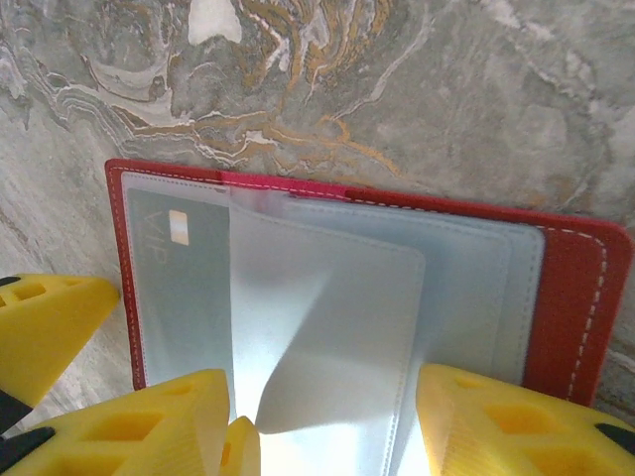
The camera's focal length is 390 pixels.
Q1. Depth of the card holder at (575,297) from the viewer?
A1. Around 7.5 cm

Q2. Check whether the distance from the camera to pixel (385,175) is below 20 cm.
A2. Yes

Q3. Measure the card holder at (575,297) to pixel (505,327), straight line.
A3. Around 1.5 cm

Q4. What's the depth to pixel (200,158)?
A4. Around 12.6 cm

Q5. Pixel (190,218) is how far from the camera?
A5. Around 12.5 cm

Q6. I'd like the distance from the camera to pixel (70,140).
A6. Around 16.6 cm

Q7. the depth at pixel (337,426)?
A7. Around 11.4 cm

